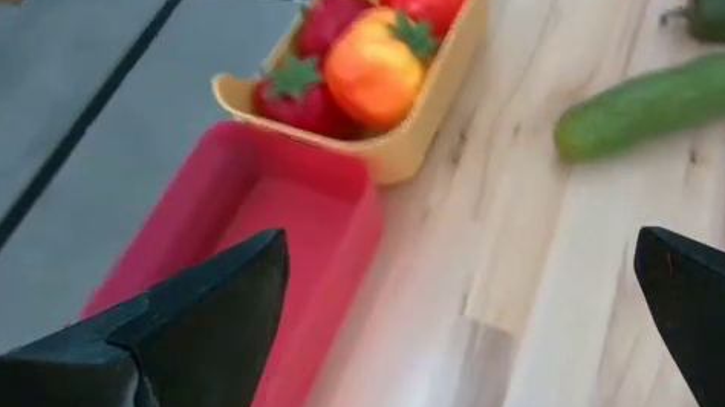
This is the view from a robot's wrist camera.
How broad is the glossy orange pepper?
The estimated width of the glossy orange pepper is 2.3 inches.

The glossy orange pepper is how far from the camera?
Seen from the camera, the glossy orange pepper lies at a depth of 11.8 inches.

